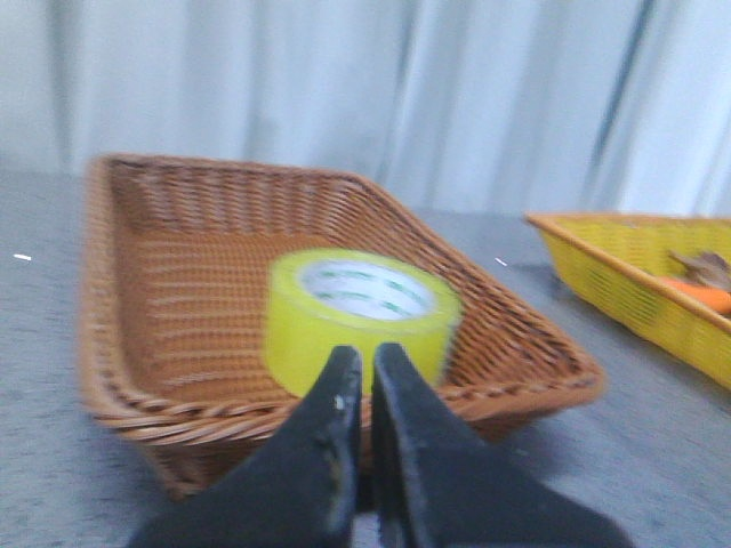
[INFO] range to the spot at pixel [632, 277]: 442mm.
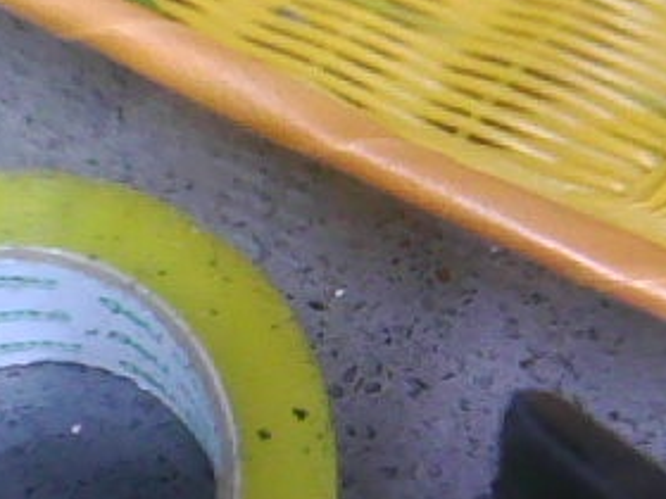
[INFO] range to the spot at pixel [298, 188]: 255mm.
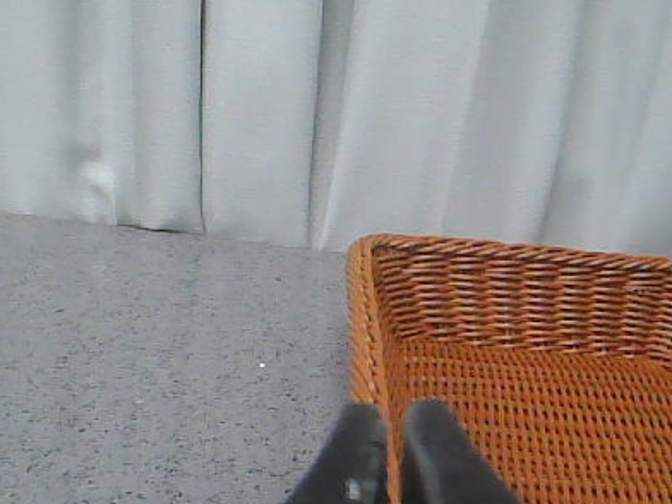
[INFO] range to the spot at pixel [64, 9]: 599mm.
